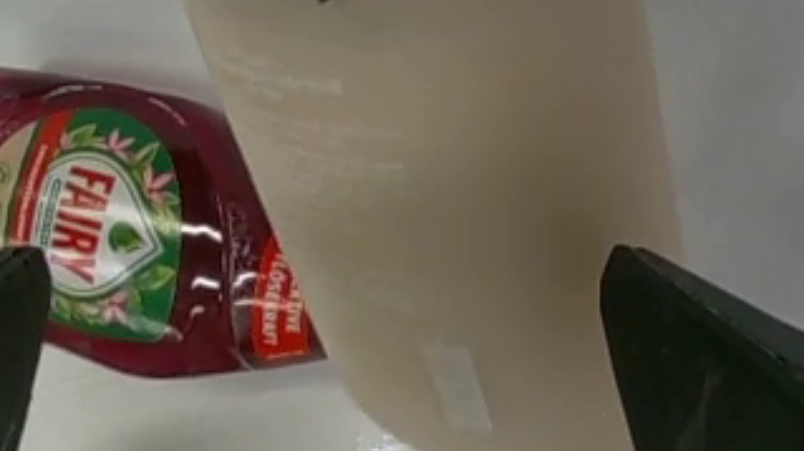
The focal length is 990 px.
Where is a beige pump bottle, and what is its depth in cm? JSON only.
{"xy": [449, 124], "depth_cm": 14.7}
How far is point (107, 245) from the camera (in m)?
0.306
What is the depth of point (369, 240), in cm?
16.4
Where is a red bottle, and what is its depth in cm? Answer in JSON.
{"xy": [117, 180], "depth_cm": 30.9}
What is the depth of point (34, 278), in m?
0.147
